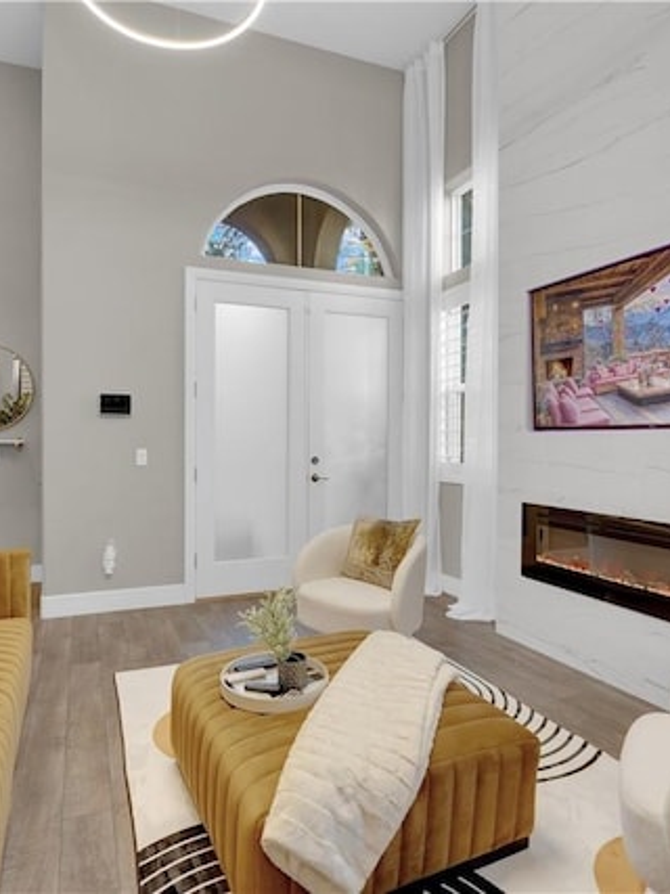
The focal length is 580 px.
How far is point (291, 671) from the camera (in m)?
2.008
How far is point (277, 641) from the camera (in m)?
2.043
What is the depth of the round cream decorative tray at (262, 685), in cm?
199.1
